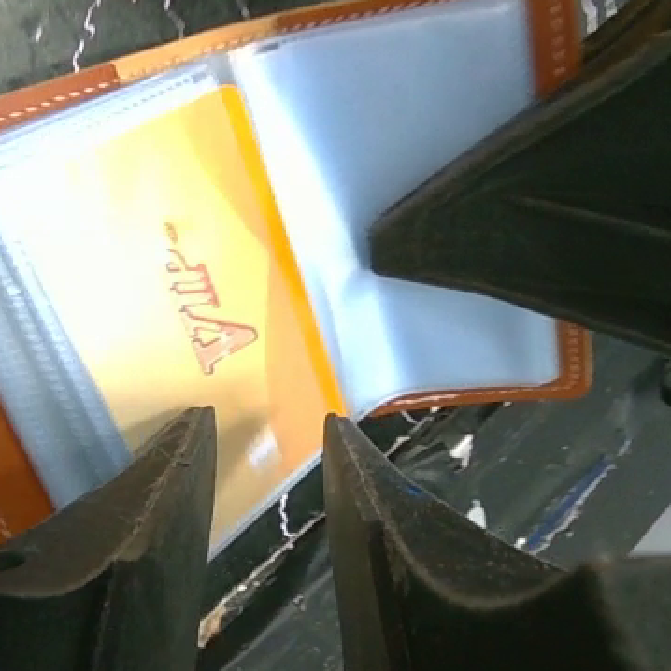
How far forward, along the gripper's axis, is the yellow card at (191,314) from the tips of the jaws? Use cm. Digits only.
2
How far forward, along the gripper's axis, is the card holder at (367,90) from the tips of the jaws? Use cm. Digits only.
6
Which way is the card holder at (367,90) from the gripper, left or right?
right
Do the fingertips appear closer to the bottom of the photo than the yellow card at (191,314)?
yep
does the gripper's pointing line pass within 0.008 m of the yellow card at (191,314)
nope
